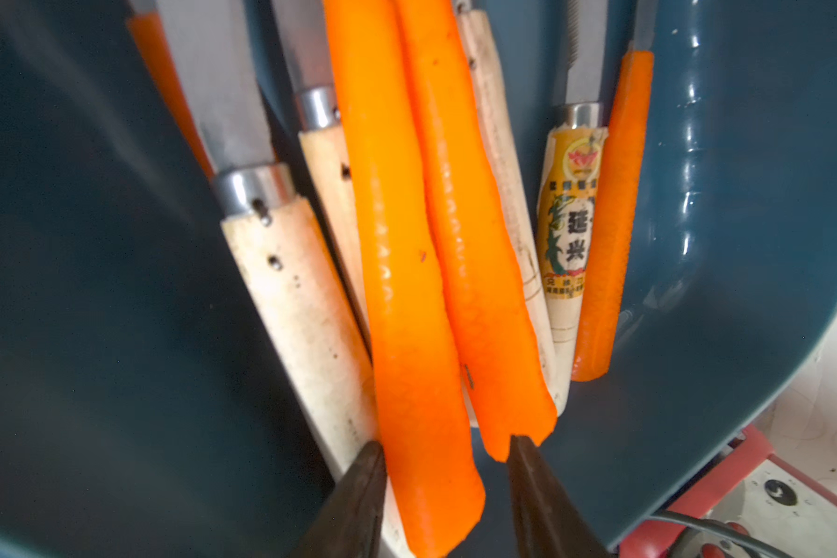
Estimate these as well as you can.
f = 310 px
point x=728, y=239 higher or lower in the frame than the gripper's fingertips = higher
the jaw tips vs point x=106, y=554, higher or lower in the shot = higher
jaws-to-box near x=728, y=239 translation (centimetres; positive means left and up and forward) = (-15, 3, 10)
